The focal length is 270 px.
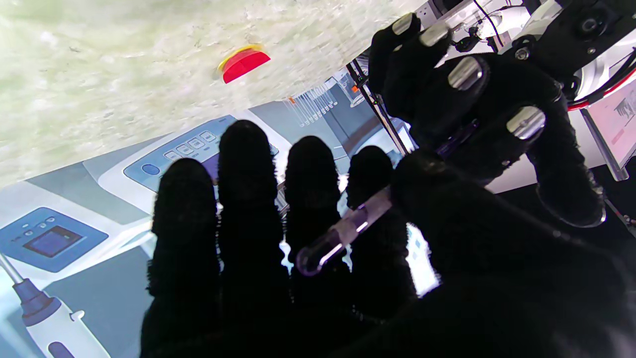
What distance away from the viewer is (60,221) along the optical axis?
42.3 cm

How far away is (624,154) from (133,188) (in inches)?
48.76

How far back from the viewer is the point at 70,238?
0.423 meters

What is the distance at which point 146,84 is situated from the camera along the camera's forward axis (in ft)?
1.090

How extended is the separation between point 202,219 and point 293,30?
1.417ft

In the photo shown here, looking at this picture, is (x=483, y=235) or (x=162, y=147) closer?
(x=483, y=235)

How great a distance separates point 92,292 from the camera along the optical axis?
1.358 ft

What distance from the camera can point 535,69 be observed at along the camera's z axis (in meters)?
0.184

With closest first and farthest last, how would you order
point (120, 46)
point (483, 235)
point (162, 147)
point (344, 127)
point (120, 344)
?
1. point (483, 235)
2. point (120, 46)
3. point (120, 344)
4. point (162, 147)
5. point (344, 127)

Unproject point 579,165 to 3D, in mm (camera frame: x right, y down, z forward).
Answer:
(129, -7, 131)

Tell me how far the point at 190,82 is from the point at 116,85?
11.1 centimetres

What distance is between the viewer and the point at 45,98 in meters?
0.252

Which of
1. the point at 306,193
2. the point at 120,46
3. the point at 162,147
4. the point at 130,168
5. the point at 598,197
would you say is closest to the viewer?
the point at 306,193

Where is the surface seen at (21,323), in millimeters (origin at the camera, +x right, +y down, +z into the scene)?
(-398, 194, 356)

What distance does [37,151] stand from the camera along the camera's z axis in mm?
324

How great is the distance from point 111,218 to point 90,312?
147 mm

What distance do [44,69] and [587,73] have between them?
42.6 centimetres

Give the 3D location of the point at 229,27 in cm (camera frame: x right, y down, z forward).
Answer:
(-10.4, -18.1, 32.2)

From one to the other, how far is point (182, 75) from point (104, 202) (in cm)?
28.3

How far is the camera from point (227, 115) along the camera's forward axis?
2.177ft

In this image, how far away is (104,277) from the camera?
0.430 metres

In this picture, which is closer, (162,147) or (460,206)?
(460,206)

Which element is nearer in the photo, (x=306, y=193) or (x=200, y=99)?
(x=306, y=193)
